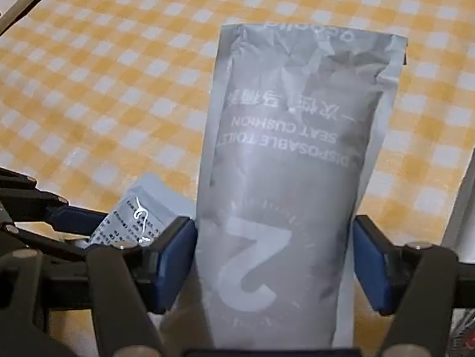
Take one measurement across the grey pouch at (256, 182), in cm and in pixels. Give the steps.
Physical size ≈ 5.1 cm
Edge pixels: (199, 174), (360, 199)
Size in pixels = sqrt((360 - 199)^2 + (199 - 174)^2) = 163 px
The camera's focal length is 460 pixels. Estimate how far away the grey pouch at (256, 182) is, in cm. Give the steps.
Depth = focal length * physical size / size in pixels = 460 * 5.1 / 163 = 14.4 cm
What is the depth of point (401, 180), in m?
0.310
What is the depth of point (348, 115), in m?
0.138
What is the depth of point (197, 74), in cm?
41.3
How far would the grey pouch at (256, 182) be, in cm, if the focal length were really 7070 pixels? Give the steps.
Depth = focal length * physical size / size in pixels = 7070 * 5.1 / 163 = 221.2 cm
